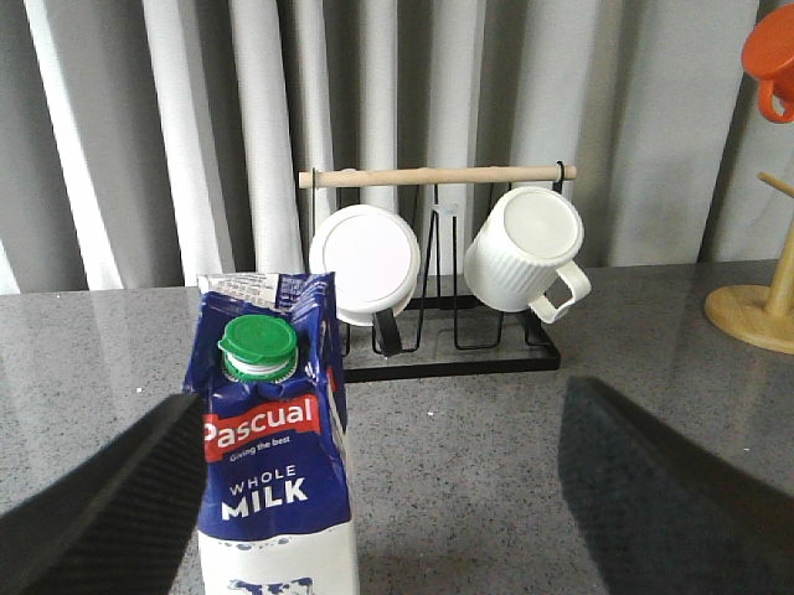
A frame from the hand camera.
the green cap near <257, 343> separation from fingertips (mm): 147
